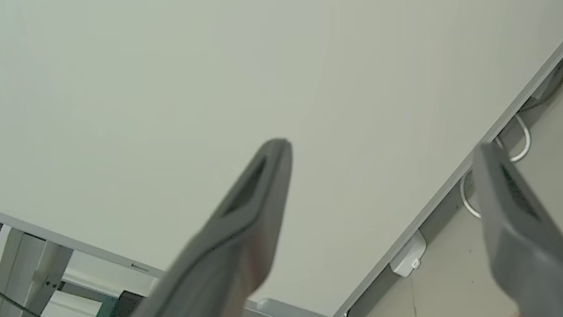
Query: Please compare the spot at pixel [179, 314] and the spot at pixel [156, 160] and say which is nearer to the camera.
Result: The spot at pixel [179, 314]
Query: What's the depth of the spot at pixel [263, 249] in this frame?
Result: Approximately 90 mm
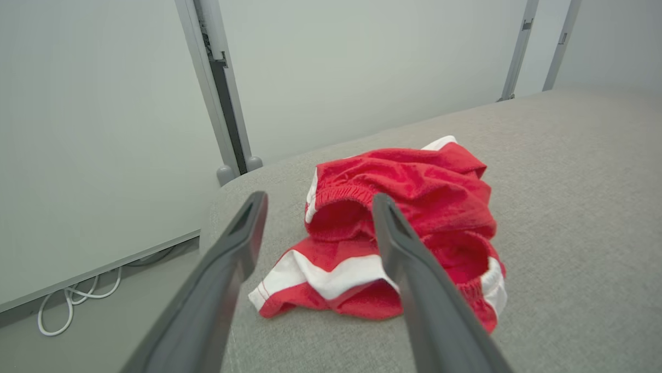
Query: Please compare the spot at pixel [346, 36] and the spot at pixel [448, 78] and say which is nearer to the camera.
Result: The spot at pixel [346, 36]
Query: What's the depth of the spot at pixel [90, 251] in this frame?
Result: Approximately 595 mm
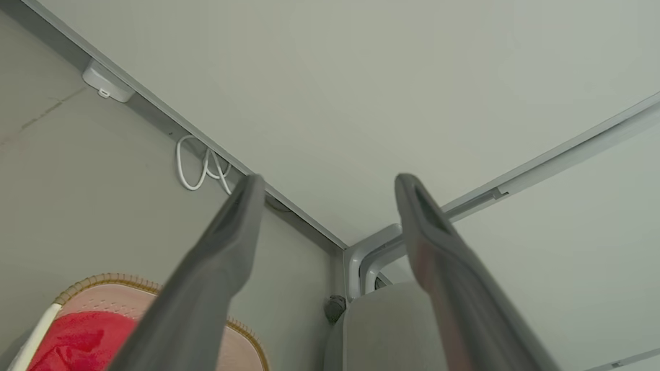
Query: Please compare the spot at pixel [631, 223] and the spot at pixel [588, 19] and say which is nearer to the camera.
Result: The spot at pixel [588, 19]
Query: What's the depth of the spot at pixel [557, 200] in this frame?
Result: Approximately 847 mm
